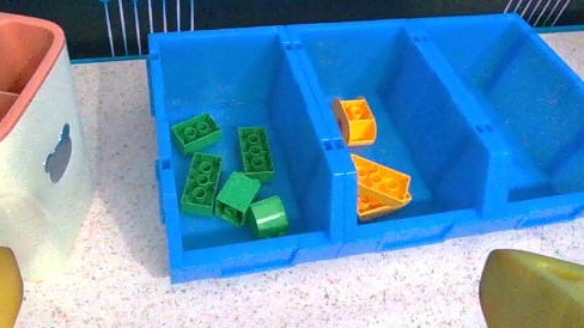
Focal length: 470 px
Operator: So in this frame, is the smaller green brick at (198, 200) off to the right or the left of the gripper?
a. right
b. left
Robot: b.
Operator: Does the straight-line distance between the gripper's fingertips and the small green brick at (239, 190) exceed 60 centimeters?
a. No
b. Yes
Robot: a.
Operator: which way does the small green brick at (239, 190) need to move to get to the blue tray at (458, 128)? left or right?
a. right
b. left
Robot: a.
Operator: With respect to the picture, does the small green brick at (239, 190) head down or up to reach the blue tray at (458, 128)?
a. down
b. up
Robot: b.
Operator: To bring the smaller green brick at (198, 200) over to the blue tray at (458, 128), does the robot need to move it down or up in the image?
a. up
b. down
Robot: a.
